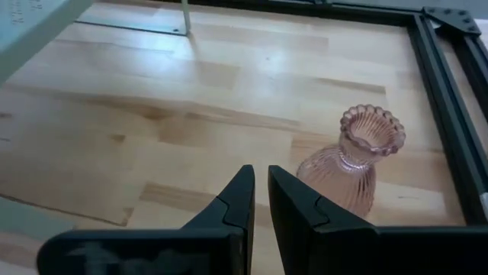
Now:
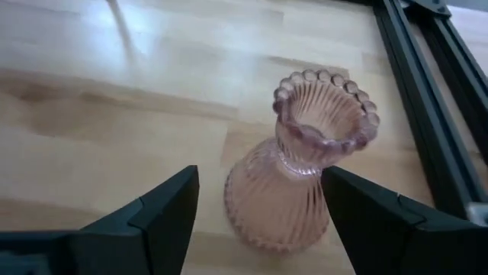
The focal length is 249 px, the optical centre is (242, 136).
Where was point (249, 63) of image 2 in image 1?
[304, 85]
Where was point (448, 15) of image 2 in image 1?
[478, 33]
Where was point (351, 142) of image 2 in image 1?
[388, 149]
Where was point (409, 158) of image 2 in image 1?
[436, 158]
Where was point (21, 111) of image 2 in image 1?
[150, 127]
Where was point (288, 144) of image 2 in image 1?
[349, 150]
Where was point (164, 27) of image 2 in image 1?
[235, 58]
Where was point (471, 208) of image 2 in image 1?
[484, 196]
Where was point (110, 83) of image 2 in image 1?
[204, 105]
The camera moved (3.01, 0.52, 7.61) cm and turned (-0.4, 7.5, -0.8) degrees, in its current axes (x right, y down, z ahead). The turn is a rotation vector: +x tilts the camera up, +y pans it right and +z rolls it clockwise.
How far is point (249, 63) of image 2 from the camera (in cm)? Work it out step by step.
Same point in image 1: (304, 85)
Lens distortion: small
Without the rotation = (304, 85) rotated by (0.4, -7.5, 0.8) degrees = (271, 85)
Parallax in x = 271 − 249 = 22 px
Pixels from centre = 271 − 242 = 29 px
Depth = (focal length × move right − pixels from centre × move ahead) ÷ parallax = (249 × 3.01 − 29 × 7.61) ÷ 22 = (749.49 − 220.69) ÷ 22 = 528.8 ÷ 22 = 24.0 cm
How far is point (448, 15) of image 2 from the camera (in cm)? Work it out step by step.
Same point in image 1: (478, 33)
Lens distortion: small
Without the rotation = (478, 33) rotated by (0.4, -7.5, 0.8) degrees = (424, 45)
Parallax in y = 45 − 15 = 30 px
Pixels from centre = 45 − 136 = -91 px
Depth = (focal length × move down − pixels from centre × move ahead) ÷ parallax = (249 × 0.52 − (-91) × 7.61) ÷ 30 = (129.48 − (-692.51)) ÷ 30 = 821.99 ÷ 30 = 27.4 cm
